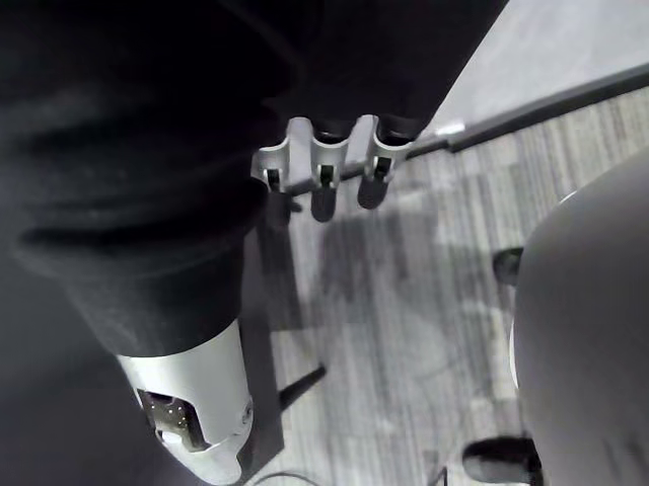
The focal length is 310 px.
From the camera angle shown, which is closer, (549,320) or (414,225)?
(549,320)

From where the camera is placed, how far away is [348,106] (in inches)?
3.42

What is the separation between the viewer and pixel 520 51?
35.5 cm

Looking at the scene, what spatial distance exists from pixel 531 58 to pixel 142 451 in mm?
614

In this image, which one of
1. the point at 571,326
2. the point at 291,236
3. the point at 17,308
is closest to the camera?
the point at 571,326

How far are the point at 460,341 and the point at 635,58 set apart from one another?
1.544 feet

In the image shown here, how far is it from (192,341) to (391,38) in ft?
0.26

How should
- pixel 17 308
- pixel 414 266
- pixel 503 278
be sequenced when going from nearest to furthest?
pixel 17 308, pixel 503 278, pixel 414 266

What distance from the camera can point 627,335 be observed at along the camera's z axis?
0.12 m

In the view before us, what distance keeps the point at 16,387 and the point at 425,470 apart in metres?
0.63

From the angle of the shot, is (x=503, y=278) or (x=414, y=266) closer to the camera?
(x=503, y=278)

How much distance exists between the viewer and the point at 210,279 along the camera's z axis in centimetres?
6.6

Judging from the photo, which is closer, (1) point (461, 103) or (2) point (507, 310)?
(1) point (461, 103)

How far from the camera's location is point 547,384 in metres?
0.17

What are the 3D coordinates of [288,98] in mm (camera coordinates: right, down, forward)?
(-7, -37, 74)

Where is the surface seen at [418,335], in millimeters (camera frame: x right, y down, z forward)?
(194, 161, 588)

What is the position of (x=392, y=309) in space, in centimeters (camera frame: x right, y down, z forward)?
(15.2, 11.5, 61.4)

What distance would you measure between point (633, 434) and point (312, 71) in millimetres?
176

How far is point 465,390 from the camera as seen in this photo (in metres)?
0.55

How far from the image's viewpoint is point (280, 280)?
75.0 centimetres

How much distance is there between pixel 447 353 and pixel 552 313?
17.16 inches

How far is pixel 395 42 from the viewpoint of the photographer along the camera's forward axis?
0.220 feet

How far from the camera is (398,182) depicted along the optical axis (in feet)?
2.04
